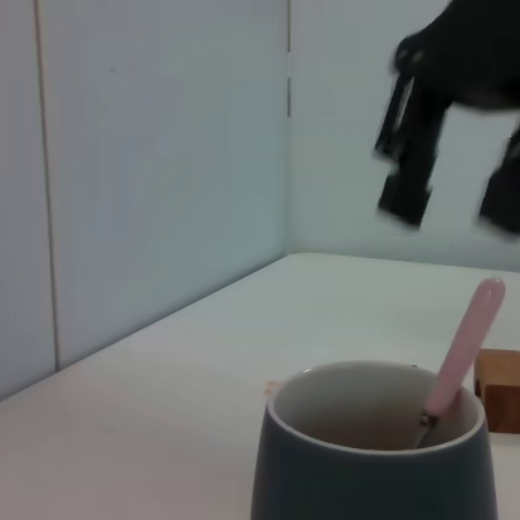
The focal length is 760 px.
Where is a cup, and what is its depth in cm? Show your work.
Location: (373, 482)
Edge pixels: (259, 440), (487, 440)
Size in the image = 487 - 259 = 228 px
Actual size ≈ 7.6 cm
Depth = focal length * actual size / size in the image = 760 * 7.6 / 228 = 25.3 cm
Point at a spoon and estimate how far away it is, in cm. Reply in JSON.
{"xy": [463, 343], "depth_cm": 29.0}
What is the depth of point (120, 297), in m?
0.592
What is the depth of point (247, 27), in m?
0.755
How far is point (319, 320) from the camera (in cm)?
64.3
